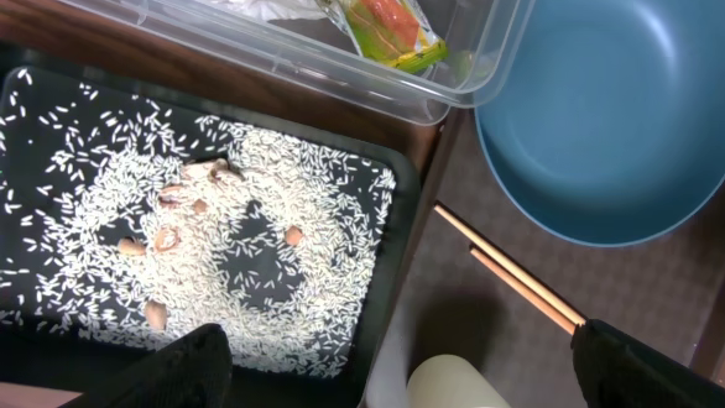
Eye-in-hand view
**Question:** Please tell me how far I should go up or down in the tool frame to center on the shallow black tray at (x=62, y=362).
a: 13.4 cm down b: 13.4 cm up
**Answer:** a

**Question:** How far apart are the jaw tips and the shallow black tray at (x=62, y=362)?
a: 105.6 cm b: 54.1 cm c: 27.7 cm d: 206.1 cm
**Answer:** c

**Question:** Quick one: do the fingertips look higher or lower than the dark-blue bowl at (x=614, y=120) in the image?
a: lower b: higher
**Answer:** a

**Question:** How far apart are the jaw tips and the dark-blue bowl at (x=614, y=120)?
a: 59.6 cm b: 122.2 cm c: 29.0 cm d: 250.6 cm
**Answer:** c

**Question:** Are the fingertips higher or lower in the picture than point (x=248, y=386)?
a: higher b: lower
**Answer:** a

